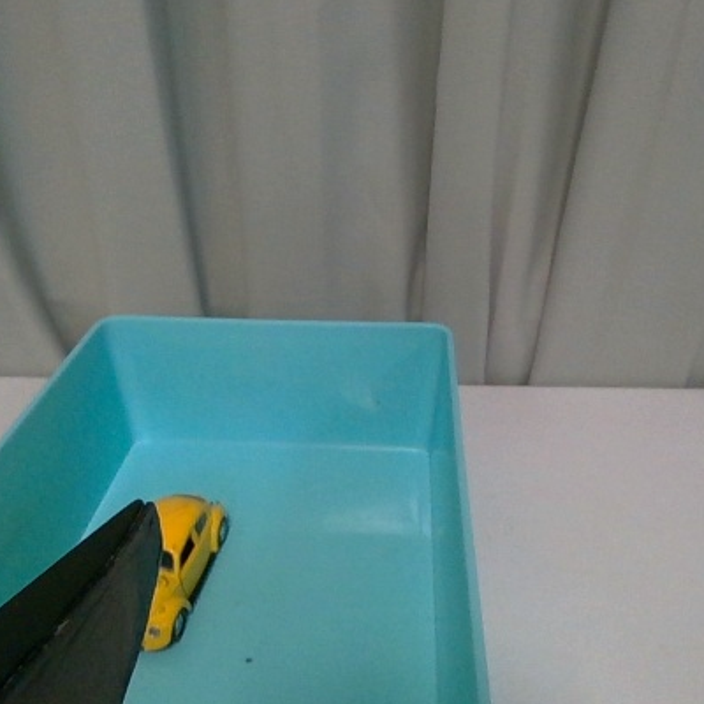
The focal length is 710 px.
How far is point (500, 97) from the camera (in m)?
0.426
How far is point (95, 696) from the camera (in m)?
0.082
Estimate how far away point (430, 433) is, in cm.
47.8
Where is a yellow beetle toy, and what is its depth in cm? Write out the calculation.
Position in the image: (183, 564)
Opposite edges: (180, 637), (193, 496)
Size in pixels = √((193 - 180)² + (637 - 496)²) = 142 px
Actual size ≈ 7.3 cm
Distance = focal length × actual size / size in pixels = 710 × 7.3 / 142 = 36.5 cm
